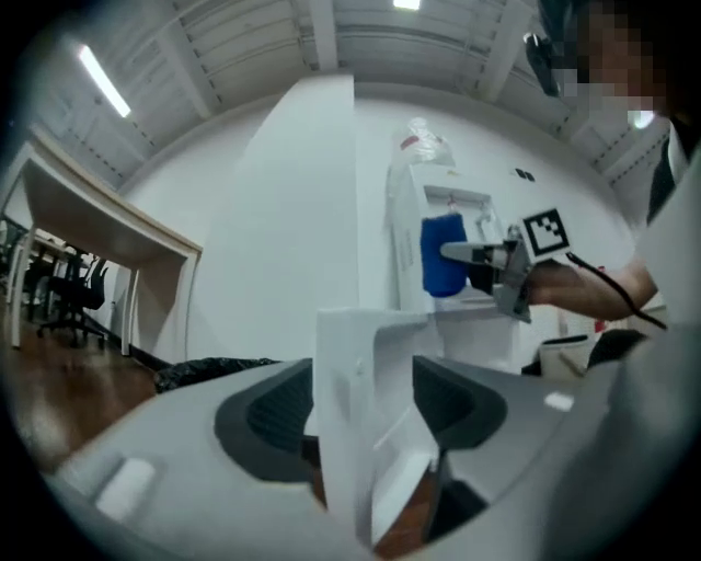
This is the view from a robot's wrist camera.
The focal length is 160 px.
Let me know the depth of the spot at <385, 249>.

~663 millimetres

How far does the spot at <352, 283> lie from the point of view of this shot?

~406 millimetres

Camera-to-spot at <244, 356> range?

~358 millimetres

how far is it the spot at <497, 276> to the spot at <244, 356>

~560 millimetres

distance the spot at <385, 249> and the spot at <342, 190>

~290 millimetres

